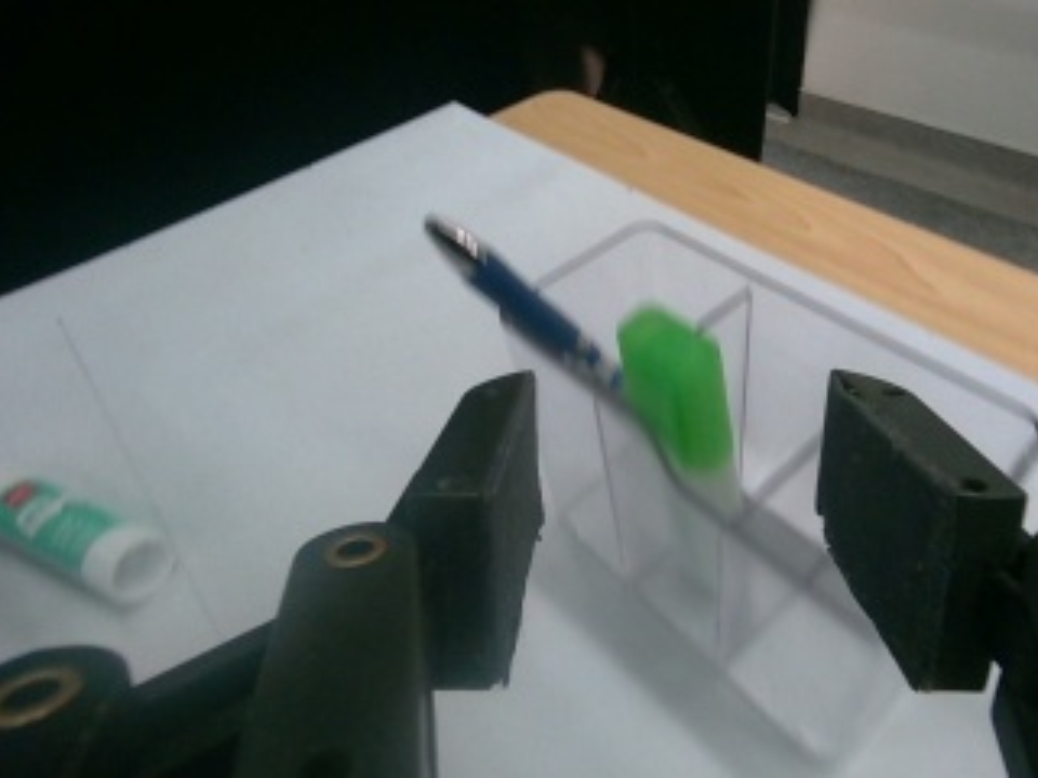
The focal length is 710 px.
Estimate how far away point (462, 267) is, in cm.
18.0
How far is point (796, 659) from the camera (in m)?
0.188
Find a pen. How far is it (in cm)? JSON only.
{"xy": [530, 316], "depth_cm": 19.1}
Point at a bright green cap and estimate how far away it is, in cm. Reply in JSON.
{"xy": [669, 354], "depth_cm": 15.9}
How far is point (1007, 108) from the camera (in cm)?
146.2
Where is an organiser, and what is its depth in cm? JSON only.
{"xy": [731, 575], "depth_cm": 17.6}
